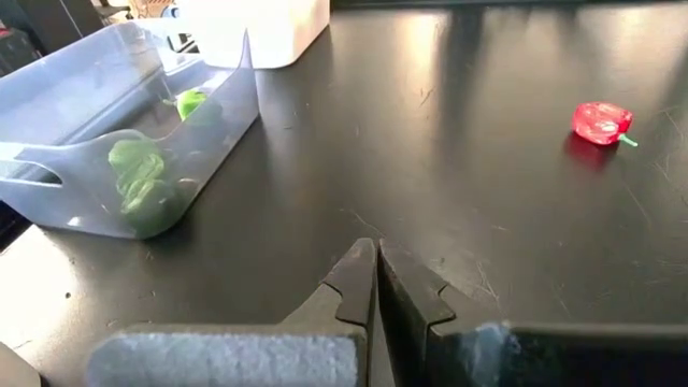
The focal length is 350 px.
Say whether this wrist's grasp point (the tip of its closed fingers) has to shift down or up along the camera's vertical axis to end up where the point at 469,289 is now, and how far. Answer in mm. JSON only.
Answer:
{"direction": "down", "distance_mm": 29}

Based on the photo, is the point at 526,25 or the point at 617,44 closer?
the point at 617,44

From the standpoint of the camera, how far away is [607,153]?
0.826 ft

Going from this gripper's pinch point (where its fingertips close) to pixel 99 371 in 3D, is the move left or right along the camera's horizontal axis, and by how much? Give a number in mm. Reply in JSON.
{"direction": "left", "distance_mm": 36}

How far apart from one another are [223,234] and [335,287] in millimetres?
170

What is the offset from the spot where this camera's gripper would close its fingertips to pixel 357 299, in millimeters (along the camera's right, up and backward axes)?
(-8, 0, 43)

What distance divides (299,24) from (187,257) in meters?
0.312

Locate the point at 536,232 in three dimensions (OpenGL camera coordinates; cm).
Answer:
(11.2, -2.1, -20.3)

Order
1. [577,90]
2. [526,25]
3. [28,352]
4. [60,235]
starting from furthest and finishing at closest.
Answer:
[526,25]
[577,90]
[60,235]
[28,352]

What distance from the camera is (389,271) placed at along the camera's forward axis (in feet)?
0.274

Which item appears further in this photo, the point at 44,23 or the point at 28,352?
the point at 44,23

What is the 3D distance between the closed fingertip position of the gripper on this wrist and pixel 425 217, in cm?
11.7

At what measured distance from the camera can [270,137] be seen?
11.92 inches

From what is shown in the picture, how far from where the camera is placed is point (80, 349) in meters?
0.173

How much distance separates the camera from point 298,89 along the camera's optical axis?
365 mm

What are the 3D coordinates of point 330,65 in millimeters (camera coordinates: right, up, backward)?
(-18, 153, -404)

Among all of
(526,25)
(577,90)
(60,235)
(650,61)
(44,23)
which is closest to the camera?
(60,235)

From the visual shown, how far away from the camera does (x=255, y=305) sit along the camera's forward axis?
0.183m

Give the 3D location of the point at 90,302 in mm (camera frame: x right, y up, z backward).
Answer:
(-143, -59, -193)

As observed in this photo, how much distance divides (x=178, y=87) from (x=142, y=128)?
0.065 m

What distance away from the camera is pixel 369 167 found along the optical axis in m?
0.261

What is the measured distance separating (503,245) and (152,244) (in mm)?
216

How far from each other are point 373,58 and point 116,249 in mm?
324

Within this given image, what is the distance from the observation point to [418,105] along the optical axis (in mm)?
321

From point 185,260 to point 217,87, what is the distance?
0.428 feet

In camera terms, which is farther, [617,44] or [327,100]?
[617,44]

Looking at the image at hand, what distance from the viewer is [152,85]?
355 millimetres
